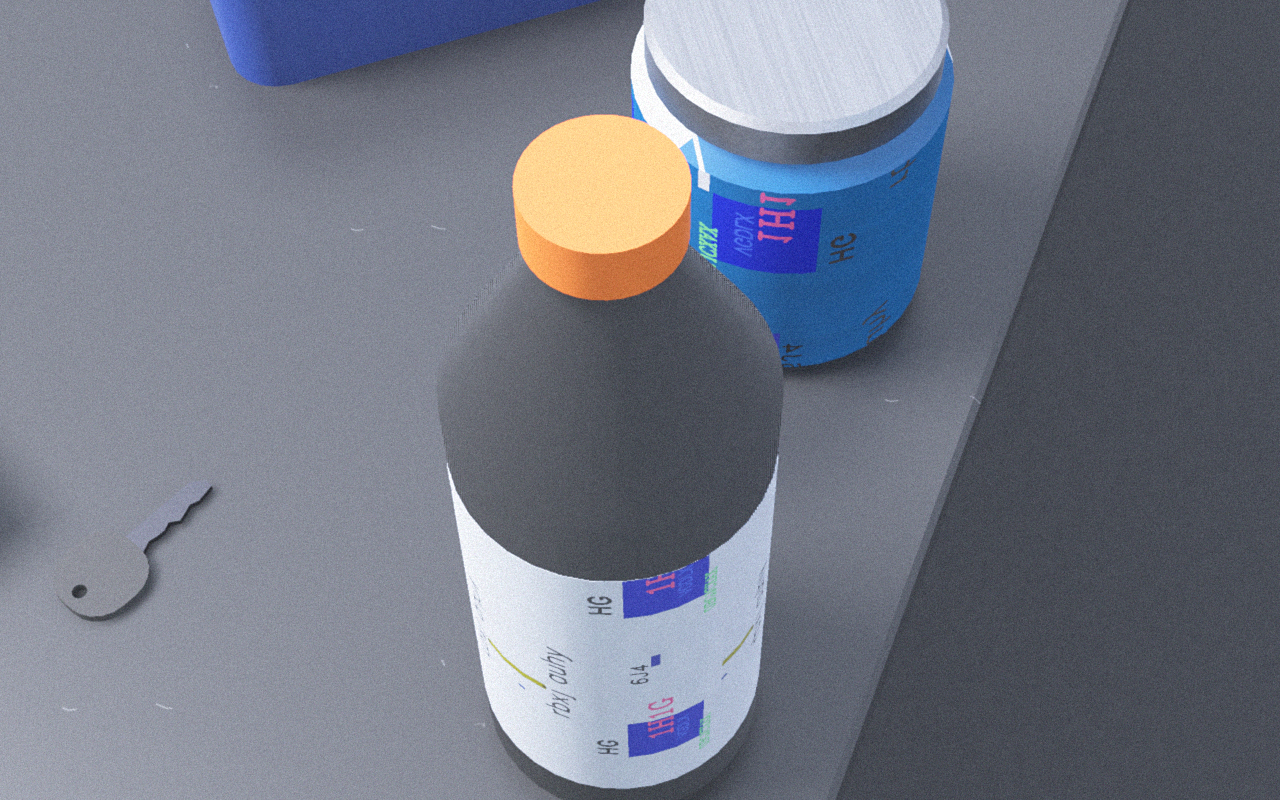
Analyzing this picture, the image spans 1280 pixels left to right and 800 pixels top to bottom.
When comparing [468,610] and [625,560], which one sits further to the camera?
[468,610]

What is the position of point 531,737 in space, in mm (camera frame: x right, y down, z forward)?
(-25, 78, 465)

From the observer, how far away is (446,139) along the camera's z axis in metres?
0.60

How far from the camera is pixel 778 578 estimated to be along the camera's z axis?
0.52 metres

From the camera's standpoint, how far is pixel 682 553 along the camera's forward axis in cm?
38.4

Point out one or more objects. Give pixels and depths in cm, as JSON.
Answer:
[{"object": "jar", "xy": [805, 151], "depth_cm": 47.8}, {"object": "bottle", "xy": [613, 474], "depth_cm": 36.5}]

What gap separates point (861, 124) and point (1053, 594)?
2.504ft

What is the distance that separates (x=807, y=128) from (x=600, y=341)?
14.0 cm

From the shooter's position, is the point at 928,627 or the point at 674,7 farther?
the point at 928,627

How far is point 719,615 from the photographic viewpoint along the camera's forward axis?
1.367 ft

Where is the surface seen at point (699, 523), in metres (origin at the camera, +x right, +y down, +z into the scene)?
(0.011, 0.023, 0.378)

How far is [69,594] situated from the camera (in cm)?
51.6

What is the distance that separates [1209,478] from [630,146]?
0.96 meters

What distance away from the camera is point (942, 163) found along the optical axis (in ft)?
1.95

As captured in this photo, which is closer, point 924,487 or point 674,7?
point 674,7

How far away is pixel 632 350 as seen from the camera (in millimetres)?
353

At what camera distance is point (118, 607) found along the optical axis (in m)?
0.51

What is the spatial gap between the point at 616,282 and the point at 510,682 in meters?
0.14
